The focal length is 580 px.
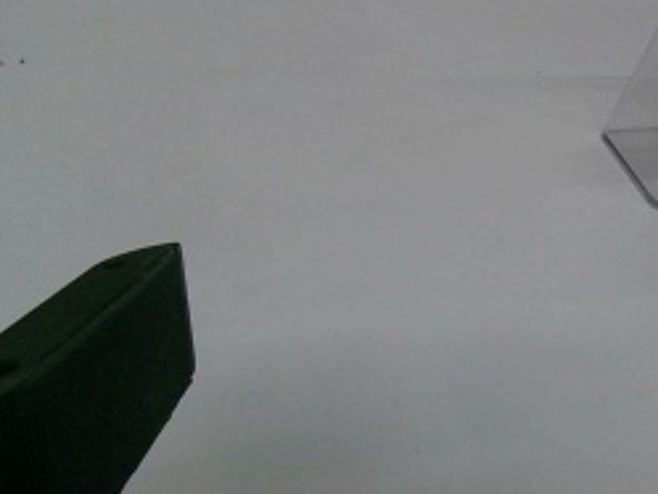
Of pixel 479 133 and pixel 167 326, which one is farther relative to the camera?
pixel 479 133

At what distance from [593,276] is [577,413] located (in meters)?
0.065

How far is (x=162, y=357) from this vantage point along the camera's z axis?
3.41 inches

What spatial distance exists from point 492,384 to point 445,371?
0.67 inches

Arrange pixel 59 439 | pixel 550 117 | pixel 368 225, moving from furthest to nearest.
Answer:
pixel 550 117 → pixel 368 225 → pixel 59 439

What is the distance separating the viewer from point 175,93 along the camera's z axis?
278 millimetres

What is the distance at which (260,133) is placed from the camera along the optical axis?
0.264 m

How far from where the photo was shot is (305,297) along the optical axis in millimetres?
208

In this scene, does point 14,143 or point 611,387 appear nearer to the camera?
point 611,387

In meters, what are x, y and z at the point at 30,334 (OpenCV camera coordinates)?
(-0.034, 0.010, 0.071)

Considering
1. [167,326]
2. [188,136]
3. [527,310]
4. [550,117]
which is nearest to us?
[167,326]

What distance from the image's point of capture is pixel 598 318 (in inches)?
8.23

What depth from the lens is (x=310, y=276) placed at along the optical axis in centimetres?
21.4

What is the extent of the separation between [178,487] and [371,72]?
0.220m

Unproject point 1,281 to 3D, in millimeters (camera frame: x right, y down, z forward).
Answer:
(-105, 11, 204)

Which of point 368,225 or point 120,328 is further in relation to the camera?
point 368,225

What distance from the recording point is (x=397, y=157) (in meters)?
0.261

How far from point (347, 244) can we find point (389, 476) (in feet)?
0.298

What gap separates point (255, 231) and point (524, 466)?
0.421 feet

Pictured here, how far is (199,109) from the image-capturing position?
272 millimetres

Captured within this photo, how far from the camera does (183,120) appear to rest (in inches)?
10.45

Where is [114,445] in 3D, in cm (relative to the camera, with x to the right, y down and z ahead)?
(-2.7, 2.5, 7.7)

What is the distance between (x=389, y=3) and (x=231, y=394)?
0.878 ft
